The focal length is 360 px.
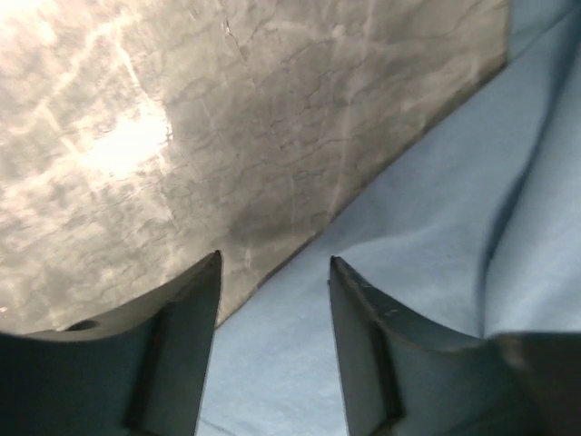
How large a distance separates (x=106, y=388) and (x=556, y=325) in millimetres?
221

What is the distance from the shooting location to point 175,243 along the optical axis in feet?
0.509

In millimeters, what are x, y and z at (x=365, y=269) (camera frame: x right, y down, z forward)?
(38, 24, 177)

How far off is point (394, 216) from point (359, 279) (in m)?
0.055

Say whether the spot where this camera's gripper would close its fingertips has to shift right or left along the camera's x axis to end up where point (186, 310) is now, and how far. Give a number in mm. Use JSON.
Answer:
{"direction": "left", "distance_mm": 23}

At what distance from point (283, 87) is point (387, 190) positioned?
0.203 ft

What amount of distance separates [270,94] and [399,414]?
0.333 ft

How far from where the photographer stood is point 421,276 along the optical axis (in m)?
0.185

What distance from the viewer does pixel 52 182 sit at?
0.433 feet

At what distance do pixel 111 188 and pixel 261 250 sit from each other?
67mm

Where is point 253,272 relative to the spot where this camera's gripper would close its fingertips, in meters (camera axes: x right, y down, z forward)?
(-0.011, 0.007, 0.020)

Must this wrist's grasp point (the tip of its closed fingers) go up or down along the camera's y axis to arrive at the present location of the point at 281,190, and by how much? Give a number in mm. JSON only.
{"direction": "up", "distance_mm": 30}

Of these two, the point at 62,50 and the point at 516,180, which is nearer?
the point at 62,50

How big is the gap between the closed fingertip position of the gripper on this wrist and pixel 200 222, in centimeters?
3.6

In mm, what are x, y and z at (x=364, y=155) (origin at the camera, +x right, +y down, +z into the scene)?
(30, -25, 140)

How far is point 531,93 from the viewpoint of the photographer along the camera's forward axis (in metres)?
0.132

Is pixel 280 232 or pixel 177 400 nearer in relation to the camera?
pixel 177 400

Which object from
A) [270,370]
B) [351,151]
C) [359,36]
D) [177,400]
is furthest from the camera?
[270,370]

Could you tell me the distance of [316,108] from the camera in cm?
12.7

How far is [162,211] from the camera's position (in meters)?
0.145

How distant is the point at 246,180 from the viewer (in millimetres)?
141

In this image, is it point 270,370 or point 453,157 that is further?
point 270,370

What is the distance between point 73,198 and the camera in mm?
137

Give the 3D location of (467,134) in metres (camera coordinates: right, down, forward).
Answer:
(0.071, -0.034, 0.140)

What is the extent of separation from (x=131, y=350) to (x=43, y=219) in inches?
4.15

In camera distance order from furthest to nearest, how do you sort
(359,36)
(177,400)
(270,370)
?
(270,370), (359,36), (177,400)

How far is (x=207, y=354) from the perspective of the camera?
125 millimetres
